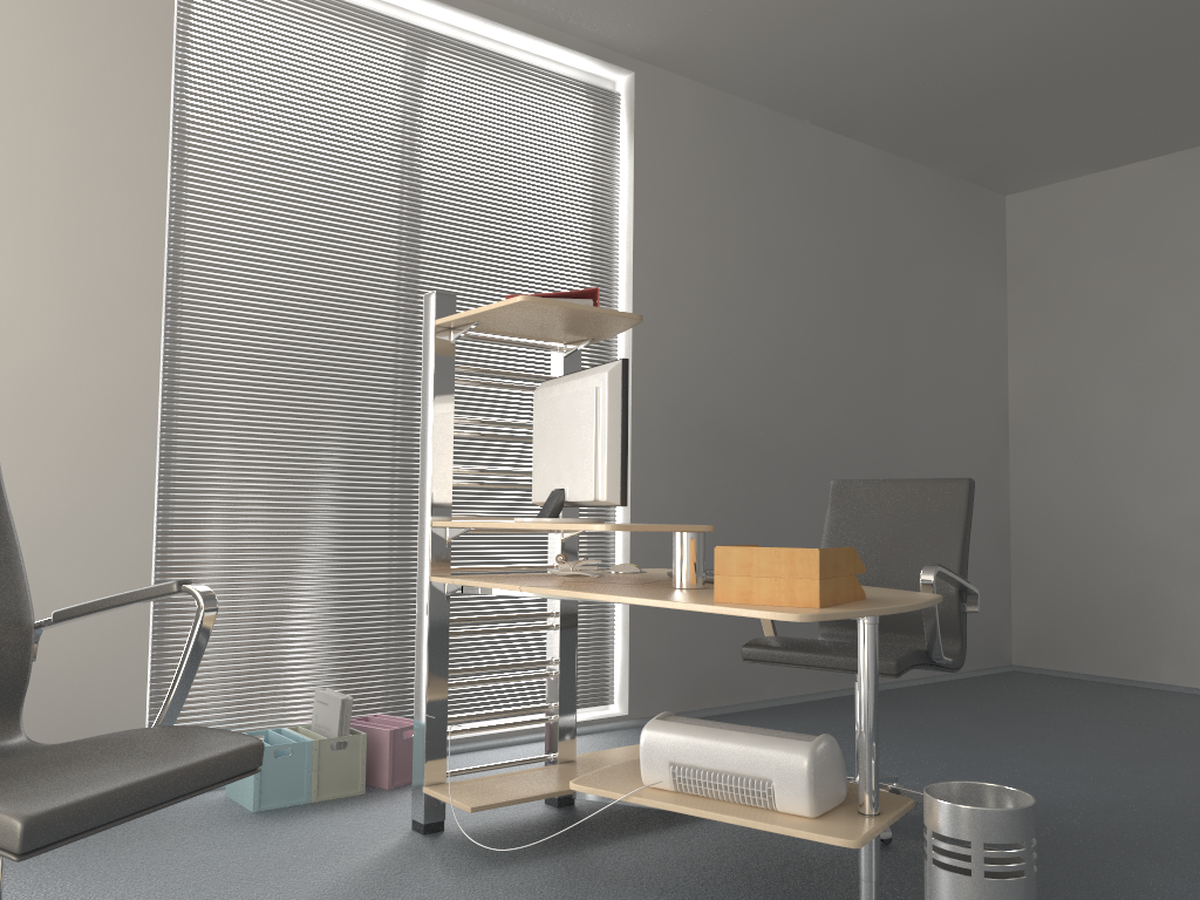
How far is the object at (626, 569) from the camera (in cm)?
332.5
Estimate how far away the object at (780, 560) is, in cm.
222.7
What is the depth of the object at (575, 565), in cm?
308.7
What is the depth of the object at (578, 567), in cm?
319.1
